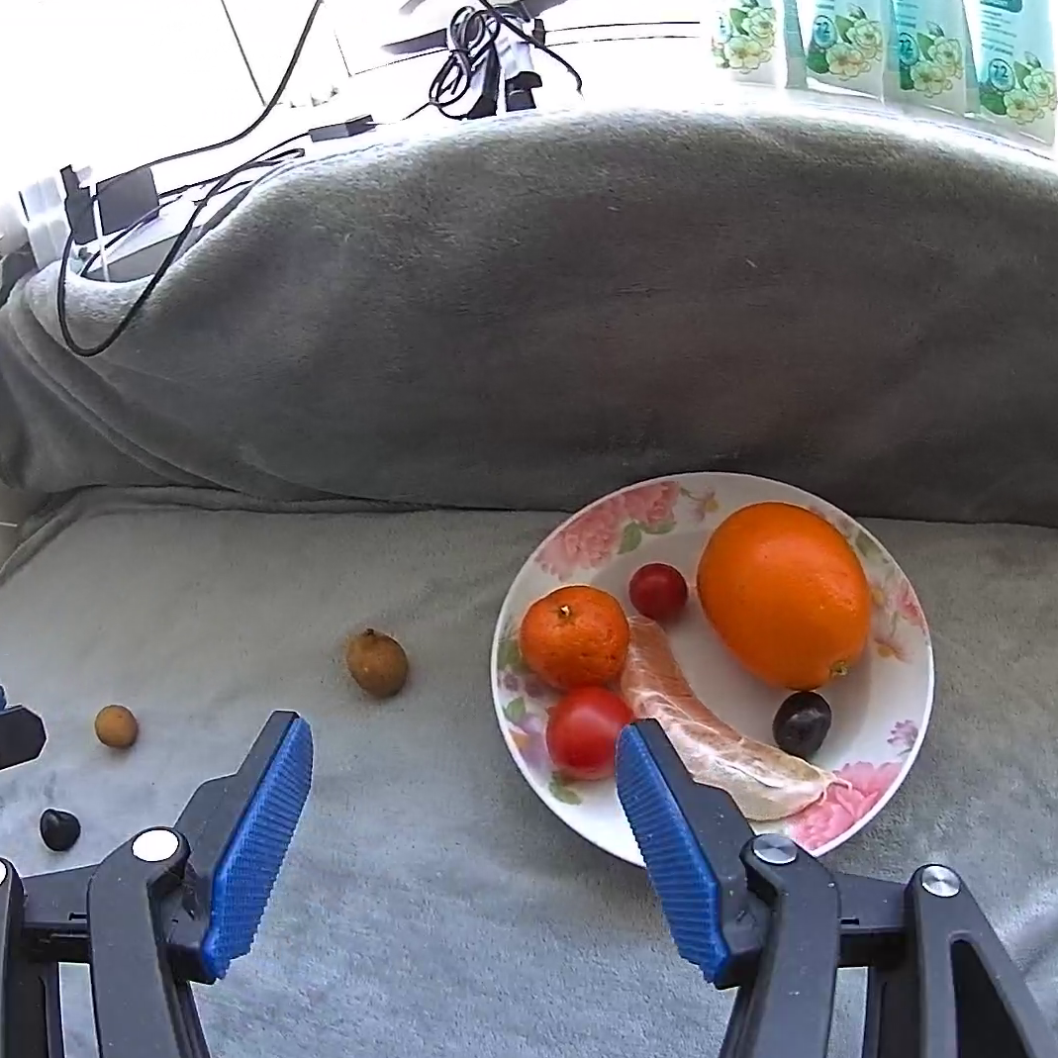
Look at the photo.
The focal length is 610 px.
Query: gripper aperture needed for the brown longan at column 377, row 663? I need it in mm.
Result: From the image, the width of the brown longan at column 377, row 663 is estimated at 35 millimetres.
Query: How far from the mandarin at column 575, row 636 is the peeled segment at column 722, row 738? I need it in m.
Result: The distance of the peeled segment at column 722, row 738 from the mandarin at column 575, row 636 is about 0.065 metres.
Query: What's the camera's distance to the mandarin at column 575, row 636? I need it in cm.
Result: The distance from the camera to the mandarin at column 575, row 636 is 21.0 centimetres.
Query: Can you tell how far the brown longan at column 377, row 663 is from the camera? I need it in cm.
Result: From where the picture was taken, the brown longan at column 377, row 663 is about 26.4 centimetres away.
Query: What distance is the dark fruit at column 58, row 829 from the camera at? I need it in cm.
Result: Measured from the camera, the dark fruit at column 58, row 829 is 25.3 centimetres away.
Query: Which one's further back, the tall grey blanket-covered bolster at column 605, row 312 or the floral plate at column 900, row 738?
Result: Between the tall grey blanket-covered bolster at column 605, row 312 and the floral plate at column 900, row 738, the object deeper in the scene is the tall grey blanket-covered bolster.
